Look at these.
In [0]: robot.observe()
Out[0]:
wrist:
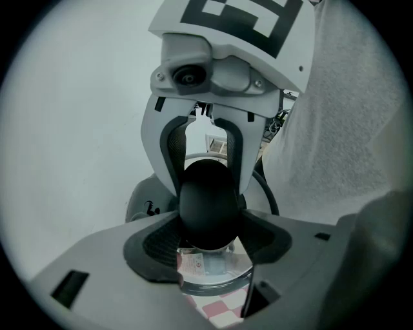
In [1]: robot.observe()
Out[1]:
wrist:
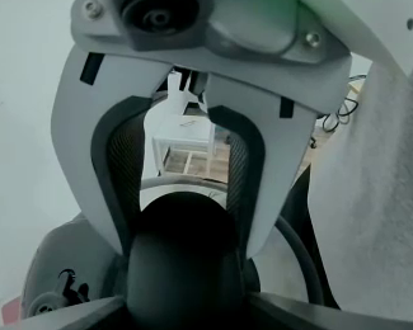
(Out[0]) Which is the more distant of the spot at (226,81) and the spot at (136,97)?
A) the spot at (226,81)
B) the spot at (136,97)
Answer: B) the spot at (136,97)
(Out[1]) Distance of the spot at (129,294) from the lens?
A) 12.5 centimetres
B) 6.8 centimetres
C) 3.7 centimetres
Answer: B) 6.8 centimetres
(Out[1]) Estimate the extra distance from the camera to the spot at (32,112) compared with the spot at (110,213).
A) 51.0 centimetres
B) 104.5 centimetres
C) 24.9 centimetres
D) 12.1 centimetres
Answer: C) 24.9 centimetres
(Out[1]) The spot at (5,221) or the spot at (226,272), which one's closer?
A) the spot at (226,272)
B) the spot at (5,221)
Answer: A) the spot at (226,272)
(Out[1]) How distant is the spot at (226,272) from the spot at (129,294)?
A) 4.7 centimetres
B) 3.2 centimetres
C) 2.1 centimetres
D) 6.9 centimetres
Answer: A) 4.7 centimetres
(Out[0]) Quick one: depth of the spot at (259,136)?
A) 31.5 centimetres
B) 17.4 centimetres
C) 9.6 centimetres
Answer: C) 9.6 centimetres
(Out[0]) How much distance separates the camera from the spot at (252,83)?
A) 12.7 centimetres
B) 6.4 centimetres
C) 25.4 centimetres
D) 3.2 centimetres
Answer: B) 6.4 centimetres
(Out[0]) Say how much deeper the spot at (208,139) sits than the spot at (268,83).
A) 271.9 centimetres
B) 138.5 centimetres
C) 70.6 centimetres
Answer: B) 138.5 centimetres
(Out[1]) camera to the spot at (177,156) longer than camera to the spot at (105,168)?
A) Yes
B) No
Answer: A) Yes
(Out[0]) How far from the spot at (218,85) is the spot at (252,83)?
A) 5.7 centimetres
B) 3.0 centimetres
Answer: B) 3.0 centimetres
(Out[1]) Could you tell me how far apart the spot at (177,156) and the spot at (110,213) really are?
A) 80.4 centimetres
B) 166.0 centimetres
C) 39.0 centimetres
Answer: B) 166.0 centimetres
